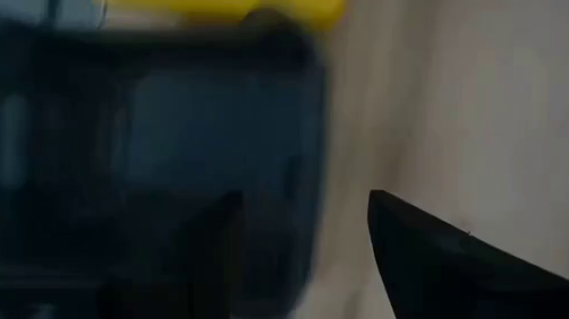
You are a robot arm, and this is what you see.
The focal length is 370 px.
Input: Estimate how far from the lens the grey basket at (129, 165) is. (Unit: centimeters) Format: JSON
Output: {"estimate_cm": 30.2}
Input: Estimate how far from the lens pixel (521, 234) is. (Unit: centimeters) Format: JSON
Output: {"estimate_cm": 26.0}
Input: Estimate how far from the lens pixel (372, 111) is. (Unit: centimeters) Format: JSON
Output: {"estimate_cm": 28.1}
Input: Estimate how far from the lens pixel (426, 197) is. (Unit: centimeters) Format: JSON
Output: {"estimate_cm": 27.5}
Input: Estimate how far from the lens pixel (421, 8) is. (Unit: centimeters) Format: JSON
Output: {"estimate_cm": 26.7}
